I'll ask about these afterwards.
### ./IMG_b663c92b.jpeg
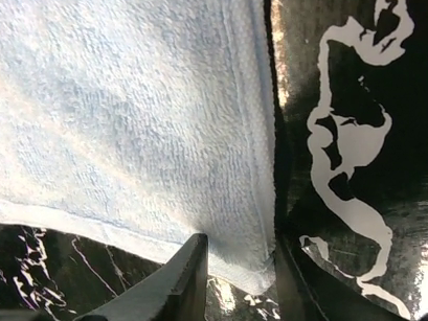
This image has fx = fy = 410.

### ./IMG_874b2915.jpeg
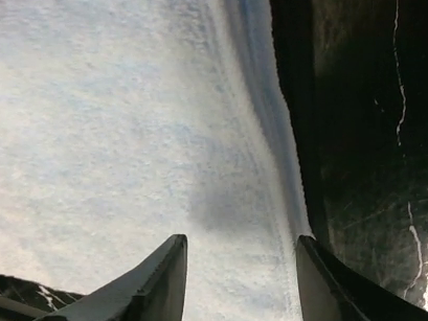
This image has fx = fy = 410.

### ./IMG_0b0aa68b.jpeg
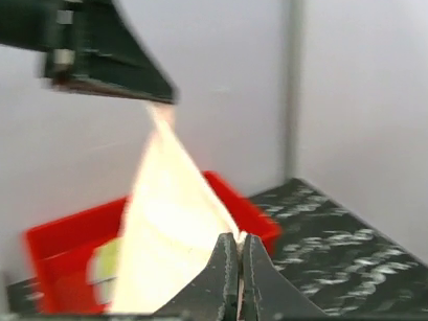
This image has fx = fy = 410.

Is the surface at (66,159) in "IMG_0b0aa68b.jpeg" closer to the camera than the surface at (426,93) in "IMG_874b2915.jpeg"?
no

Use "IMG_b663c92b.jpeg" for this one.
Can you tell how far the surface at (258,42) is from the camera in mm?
~110 millimetres

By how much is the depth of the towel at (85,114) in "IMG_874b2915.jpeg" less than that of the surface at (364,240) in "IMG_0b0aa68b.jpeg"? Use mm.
670 millimetres

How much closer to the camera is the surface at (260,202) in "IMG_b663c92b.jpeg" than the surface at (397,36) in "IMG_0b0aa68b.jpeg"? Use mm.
566 millimetres

